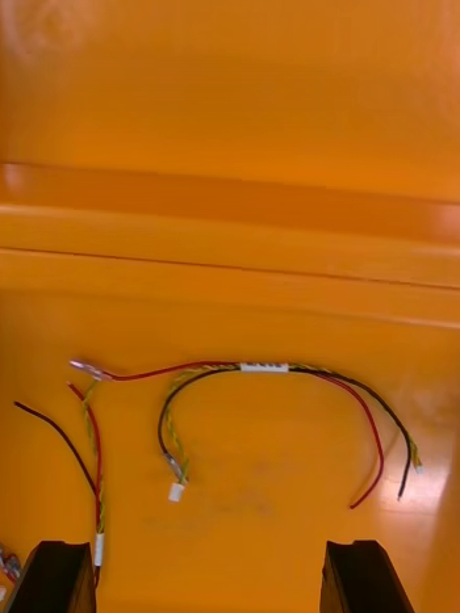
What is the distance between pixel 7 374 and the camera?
0.865ft

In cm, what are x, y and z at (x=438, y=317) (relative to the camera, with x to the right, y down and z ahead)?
(7.3, 0.4, 18.4)

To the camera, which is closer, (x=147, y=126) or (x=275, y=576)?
(x=147, y=126)

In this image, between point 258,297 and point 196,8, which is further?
point 196,8

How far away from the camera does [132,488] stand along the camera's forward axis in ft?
0.957

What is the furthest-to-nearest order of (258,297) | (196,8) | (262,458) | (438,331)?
(262,458) → (438,331) → (196,8) → (258,297)

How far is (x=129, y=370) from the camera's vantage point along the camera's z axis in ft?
0.864

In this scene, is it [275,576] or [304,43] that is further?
[275,576]

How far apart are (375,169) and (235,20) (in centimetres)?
8.5

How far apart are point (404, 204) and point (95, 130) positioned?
0.449ft

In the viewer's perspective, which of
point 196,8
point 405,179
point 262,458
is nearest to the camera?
point 196,8

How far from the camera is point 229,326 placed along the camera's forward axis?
0.836ft

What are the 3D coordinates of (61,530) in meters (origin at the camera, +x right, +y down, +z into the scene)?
(-0.100, 0.133, 0.302)

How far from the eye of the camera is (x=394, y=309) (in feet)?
0.599

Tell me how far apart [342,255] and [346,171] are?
6.9cm

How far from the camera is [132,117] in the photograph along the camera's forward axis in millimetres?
220

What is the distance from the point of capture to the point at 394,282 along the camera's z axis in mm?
179

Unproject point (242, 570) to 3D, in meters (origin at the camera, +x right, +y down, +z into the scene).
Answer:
(0.007, 0.161, 0.316)

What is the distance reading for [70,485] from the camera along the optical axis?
29.1 cm

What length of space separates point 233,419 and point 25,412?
111 millimetres

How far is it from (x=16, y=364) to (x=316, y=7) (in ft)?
0.703

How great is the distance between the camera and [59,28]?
0.206 metres

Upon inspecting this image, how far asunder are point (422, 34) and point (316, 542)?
27.0cm
